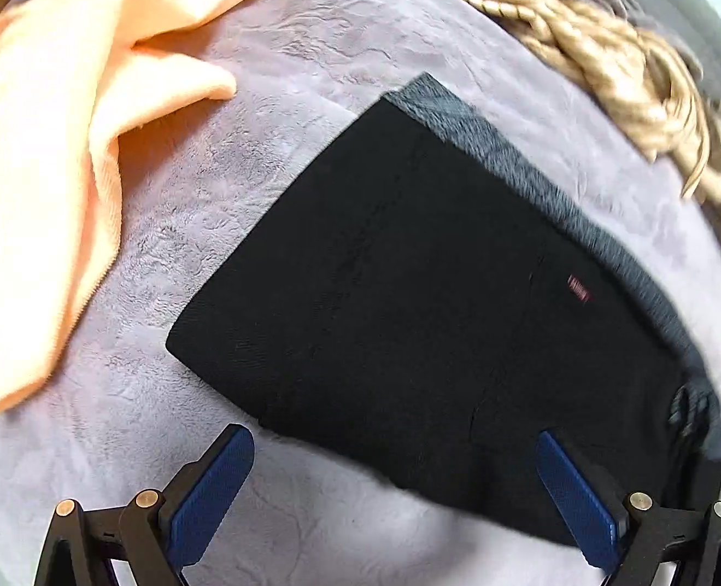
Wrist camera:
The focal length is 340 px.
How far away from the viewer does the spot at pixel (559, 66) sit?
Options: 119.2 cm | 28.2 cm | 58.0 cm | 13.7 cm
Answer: 28.2 cm
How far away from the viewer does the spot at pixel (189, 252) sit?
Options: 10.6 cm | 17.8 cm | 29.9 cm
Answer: 17.8 cm
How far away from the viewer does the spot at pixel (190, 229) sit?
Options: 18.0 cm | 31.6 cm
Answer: 18.0 cm
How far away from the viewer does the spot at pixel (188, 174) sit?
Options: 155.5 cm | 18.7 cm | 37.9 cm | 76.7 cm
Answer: 18.7 cm
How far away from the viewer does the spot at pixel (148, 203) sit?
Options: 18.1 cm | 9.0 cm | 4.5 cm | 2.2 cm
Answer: 18.1 cm
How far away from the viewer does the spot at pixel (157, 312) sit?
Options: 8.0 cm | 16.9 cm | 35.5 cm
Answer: 16.9 cm
